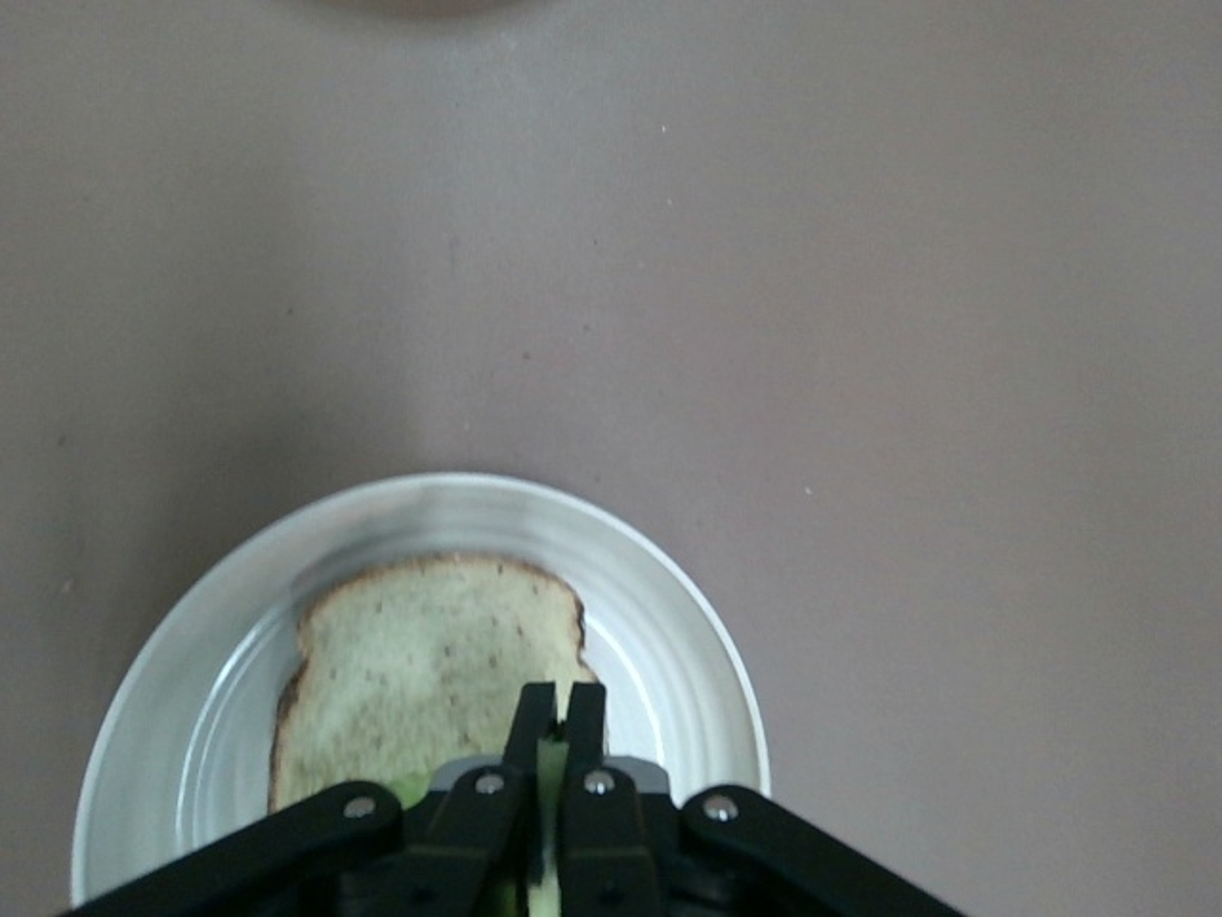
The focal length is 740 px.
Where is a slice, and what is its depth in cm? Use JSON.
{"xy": [422, 650], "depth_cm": 23.5}
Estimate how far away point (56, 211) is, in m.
0.246
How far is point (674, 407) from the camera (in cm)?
28.5
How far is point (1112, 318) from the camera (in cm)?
34.2
